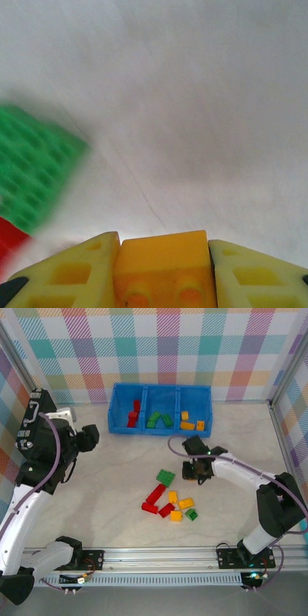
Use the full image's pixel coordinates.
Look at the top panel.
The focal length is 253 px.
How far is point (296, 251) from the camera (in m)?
0.150
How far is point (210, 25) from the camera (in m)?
0.141
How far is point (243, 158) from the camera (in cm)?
14.7
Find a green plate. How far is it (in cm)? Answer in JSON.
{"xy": [23, 164], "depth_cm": 14.7}
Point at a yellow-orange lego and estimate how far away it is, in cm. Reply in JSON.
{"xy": [162, 265], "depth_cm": 7.0}
